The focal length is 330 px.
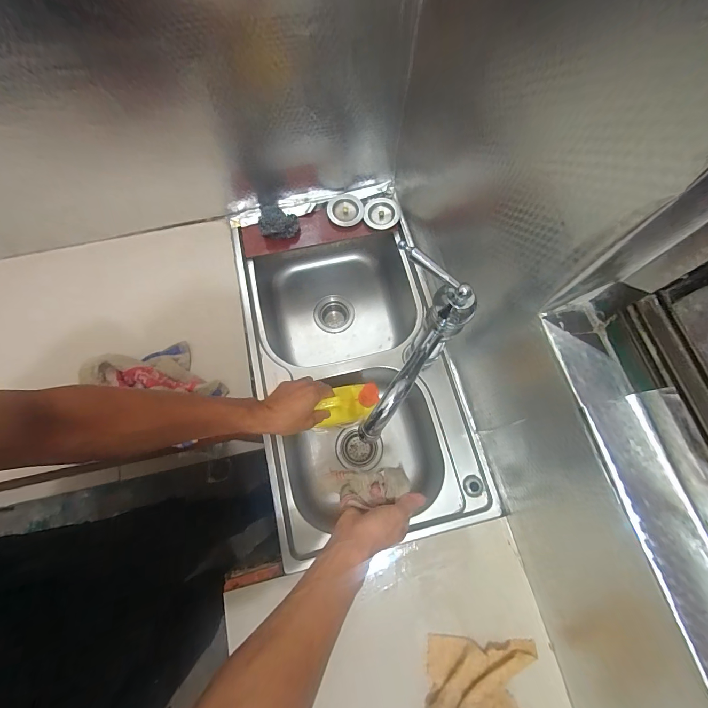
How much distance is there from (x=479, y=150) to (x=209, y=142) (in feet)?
1.979

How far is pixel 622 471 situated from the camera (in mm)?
338

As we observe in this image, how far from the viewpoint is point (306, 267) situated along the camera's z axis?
970mm

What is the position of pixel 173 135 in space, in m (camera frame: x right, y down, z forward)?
(-0.335, -0.406, 0.618)

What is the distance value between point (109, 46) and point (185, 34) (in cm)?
10.6

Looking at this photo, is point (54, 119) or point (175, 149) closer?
point (54, 119)

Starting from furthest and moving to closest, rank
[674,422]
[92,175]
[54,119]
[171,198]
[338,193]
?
[338,193]
[171,198]
[92,175]
[54,119]
[674,422]

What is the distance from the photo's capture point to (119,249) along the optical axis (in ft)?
2.630

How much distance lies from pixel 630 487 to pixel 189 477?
1471 mm

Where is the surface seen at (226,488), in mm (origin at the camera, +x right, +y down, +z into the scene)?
(-523, 554, 1366)

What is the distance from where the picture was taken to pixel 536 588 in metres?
0.572

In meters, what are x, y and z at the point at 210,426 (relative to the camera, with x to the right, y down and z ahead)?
(-0.195, 0.099, 0.453)

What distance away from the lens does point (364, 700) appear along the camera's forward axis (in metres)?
0.507

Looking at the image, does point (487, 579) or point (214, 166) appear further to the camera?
point (214, 166)

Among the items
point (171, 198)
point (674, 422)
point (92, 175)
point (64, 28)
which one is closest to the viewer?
point (674, 422)

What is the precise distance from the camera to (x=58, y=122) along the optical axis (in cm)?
54.7

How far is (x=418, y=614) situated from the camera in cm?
56.5

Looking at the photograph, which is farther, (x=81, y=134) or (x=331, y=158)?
(x=331, y=158)

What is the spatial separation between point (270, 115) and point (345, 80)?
15.0 centimetres

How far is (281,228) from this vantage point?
0.769 metres

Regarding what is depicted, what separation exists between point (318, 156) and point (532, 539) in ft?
2.849

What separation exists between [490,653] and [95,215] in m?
1.131

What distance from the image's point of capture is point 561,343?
38.2 cm
